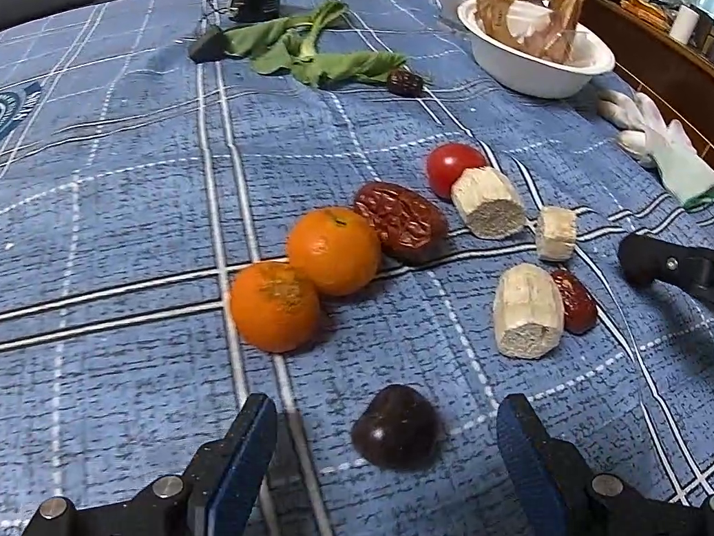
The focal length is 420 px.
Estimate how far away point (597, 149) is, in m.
0.287
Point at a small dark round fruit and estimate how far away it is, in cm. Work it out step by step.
Pixel: (395, 427)
Edge pixels: (376, 465), (427, 398)
Size in pixels = √((427 − 376)² + (465 − 398)²) = 84 px
Physical size ≈ 2.5 cm
Distance from the camera = focal length × physical size ÷ size in pixels = 420 × 2.5 ÷ 84 = 12.5 cm
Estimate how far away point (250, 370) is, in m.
0.139
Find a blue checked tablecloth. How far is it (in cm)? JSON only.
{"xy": [115, 212], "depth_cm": 17.1}
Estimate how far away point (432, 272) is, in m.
0.182
